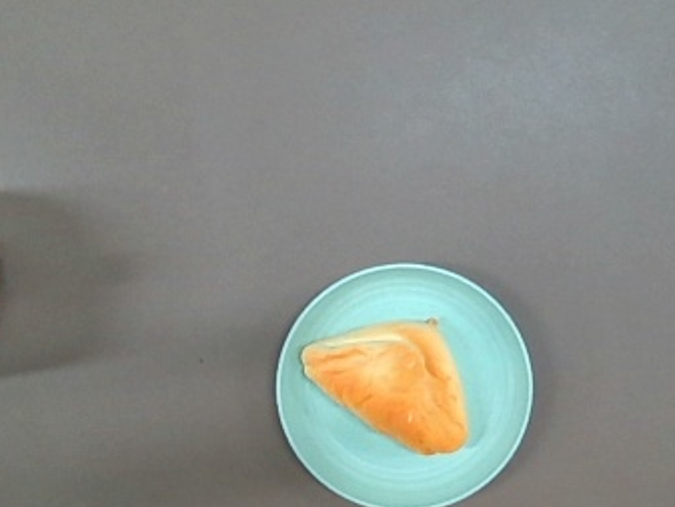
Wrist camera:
**Question:** Distance from camera to the spot at pixel x=247, y=283: does it exceed 0.9 metres?
[A] No [B] Yes
**Answer:** A

**Question:** Depth reading at the spot at pixel x=521, y=55?
[A] 0.288 metres [B] 0.588 metres [C] 2.451 metres [D] 1.200 metres
**Answer:** B

**Question:** Determine the distance from the spot at pixel x=405, y=151 to the spot at pixel x=287, y=37.
[A] 0.083 metres [B] 0.122 metres [C] 0.179 metres
**Answer:** B

**Question:** What's the depth to the spot at pixel x=189, y=373?
[A] 0.629 metres [B] 0.423 metres
**Answer:** A

**Question:** camera to the spot at pixel x=477, y=473 distance pls
[A] 0.129 metres [B] 0.597 metres [C] 0.358 metres [D] 0.215 metres
**Answer:** B

**Question:** Say how far the spot at pixel x=521, y=55 is from the spot at pixel x=189, y=373.
[A] 0.359 metres [B] 0.636 metres
**Answer:** A

**Question:** How far is the spot at pixel x=405, y=151 from where the picture was taken?
[A] 0.601 metres [B] 2.311 metres [C] 1.178 metres [D] 0.306 metres
**Answer:** A

